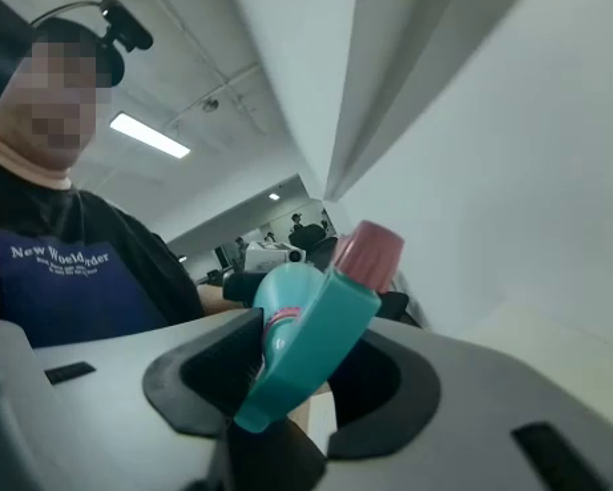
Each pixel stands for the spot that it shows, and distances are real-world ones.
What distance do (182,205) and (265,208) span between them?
304.6 centimetres

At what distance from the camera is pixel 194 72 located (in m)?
1.556

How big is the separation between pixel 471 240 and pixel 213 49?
245.6 centimetres

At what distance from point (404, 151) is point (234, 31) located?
201.6 cm

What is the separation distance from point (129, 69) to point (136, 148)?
1.585 meters

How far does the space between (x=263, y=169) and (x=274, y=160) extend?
0.260m

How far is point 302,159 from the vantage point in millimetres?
3281

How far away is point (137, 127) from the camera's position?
139.5 centimetres

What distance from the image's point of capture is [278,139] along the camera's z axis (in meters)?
3.298

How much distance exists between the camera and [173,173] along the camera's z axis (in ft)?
11.420

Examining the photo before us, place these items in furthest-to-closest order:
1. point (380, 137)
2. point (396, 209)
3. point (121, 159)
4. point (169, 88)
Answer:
point (121, 159) → point (169, 88) → point (396, 209) → point (380, 137)

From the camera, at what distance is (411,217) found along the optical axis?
86.1 centimetres

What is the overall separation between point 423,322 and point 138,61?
3.399m

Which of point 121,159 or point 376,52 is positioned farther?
point 121,159

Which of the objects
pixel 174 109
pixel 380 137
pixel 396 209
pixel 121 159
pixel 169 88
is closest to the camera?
pixel 380 137

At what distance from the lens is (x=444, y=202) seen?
1.867 ft

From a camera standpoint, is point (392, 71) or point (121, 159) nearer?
point (392, 71)

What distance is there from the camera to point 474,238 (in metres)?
0.500

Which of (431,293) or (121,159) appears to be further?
(121,159)

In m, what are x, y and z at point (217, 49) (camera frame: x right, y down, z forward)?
(-0.866, -1.906, 1.290)

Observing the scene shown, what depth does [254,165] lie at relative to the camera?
11.149ft

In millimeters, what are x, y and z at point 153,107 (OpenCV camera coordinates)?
(-1917, -1673, 1714)

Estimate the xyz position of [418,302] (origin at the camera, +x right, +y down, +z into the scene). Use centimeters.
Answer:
(76.3, 40.7, 129.9)
